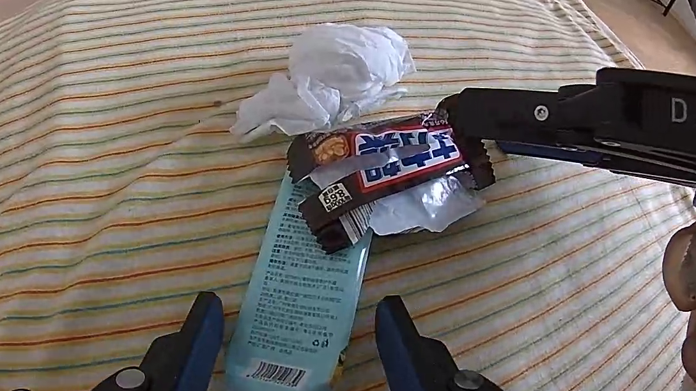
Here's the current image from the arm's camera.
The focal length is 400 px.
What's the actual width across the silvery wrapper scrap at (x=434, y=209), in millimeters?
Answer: 18 mm
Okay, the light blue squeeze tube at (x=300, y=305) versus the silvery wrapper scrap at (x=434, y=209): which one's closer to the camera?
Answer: the light blue squeeze tube
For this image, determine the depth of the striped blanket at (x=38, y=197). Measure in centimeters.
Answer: 13.4 cm
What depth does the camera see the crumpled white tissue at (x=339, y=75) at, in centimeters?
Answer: 14.7 cm
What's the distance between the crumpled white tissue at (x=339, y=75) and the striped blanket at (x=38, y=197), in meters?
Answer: 0.130 m
